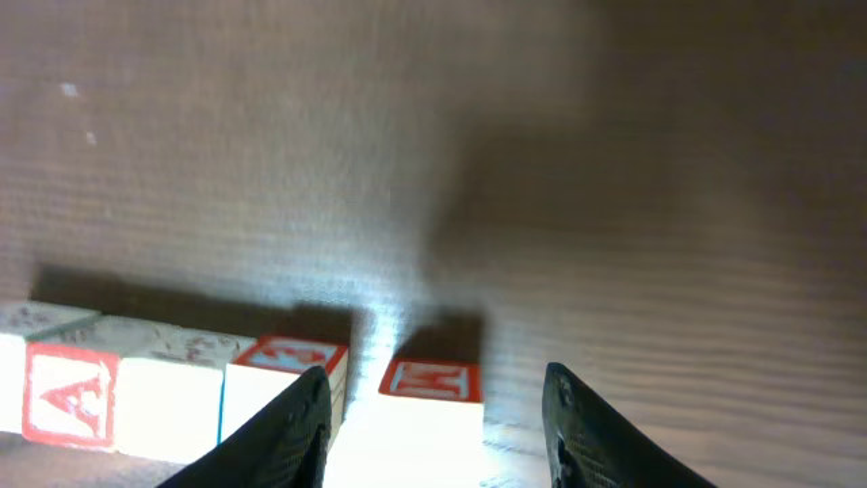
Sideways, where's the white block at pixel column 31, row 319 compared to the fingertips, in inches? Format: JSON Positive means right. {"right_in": -5.2}
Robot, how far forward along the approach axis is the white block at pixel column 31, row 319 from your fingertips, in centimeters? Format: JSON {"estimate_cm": 4.7}
